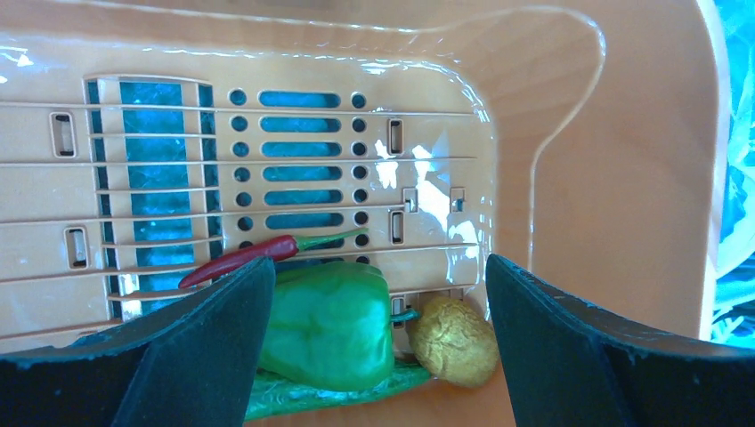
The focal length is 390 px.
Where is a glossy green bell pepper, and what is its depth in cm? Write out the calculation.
Pixel: (328, 340)
Edge pixels: (321, 388), (346, 262)
Size in pixels = √((346 − 321)² + (388 − 262)²) = 128 px
Real size ≈ 7.1 cm
Depth = focal length × real size ÷ size in pixels = 390 × 7.1 ÷ 128 = 21.6 cm
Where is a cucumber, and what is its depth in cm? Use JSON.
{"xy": [281, 396], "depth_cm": 23.2}
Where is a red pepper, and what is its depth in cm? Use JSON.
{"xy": [287, 245], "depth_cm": 24.3}
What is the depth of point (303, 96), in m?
0.248
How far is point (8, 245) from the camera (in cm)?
20.8
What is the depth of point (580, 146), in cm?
21.6
